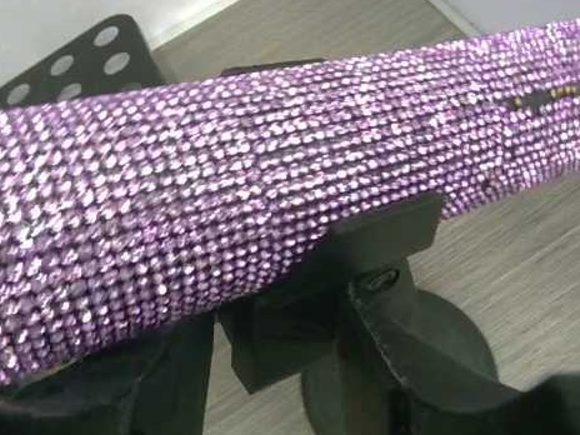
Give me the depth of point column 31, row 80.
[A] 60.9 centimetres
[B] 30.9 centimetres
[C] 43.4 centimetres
[C] 43.4 centimetres
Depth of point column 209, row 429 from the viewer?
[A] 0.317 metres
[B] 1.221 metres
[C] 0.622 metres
[A] 0.317 metres
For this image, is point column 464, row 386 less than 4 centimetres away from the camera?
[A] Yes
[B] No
[B] No
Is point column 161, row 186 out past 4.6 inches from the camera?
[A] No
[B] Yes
[A] No
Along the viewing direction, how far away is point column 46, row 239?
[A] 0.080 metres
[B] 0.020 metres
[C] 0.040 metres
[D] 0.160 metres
[A] 0.080 metres
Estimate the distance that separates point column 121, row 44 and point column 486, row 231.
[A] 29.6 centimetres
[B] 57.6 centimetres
[A] 29.6 centimetres
